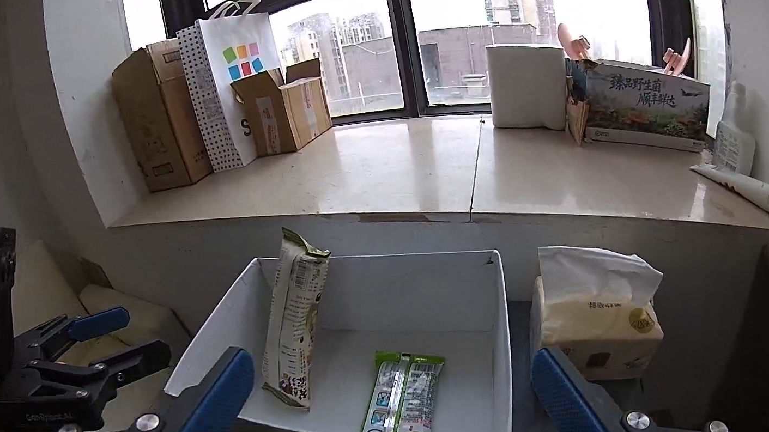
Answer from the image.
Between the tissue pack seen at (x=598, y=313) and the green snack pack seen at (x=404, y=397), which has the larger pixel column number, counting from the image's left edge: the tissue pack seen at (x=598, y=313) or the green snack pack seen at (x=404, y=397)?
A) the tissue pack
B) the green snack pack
A
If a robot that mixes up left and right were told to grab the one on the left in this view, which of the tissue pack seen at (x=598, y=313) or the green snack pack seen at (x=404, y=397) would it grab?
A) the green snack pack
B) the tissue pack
B
